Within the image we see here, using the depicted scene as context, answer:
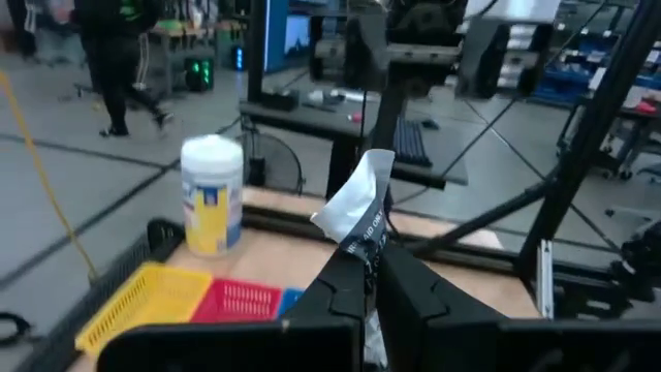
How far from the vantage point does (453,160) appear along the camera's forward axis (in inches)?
44.50

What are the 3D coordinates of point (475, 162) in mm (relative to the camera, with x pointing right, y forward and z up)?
(1625, 3805, 303)

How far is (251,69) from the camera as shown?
3.431 feet

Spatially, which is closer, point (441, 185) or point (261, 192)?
point (261, 192)

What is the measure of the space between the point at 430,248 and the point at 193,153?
1.698 feet

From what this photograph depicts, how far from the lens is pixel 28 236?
1822 mm

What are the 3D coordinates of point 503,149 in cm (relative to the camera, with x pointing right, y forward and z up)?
(224.0, 437.7, 52.6)

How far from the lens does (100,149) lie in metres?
2.865

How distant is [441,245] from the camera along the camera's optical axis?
73.1 centimetres

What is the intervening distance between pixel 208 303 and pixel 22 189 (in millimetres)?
2511

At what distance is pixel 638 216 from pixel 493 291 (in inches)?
137.76

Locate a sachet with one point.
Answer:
(355, 202)

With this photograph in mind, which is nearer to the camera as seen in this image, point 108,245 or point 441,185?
point 441,185

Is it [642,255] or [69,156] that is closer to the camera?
[642,255]

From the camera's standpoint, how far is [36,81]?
167.49 inches

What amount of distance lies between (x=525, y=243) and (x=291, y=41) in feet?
3.037

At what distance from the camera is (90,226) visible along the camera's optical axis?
77.38 inches

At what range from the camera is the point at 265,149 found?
2.084 metres
